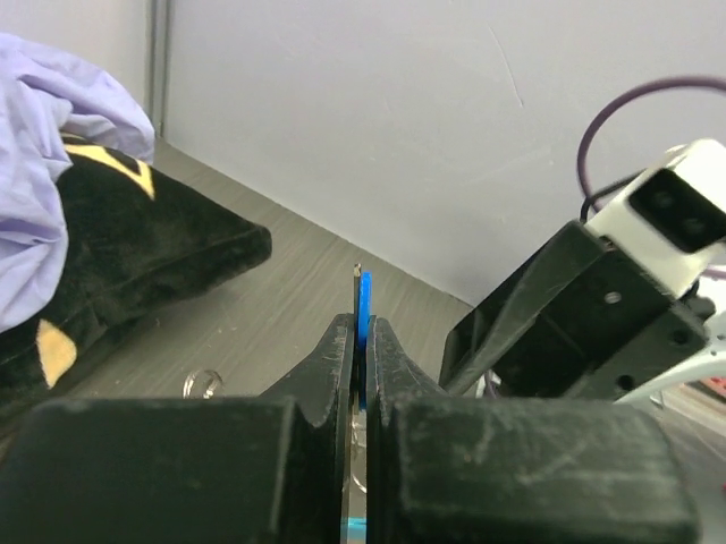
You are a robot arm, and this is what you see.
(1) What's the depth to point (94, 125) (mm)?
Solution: roughly 439 mm
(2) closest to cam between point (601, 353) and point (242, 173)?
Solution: point (601, 353)
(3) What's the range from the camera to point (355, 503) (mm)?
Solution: roughly 451 mm
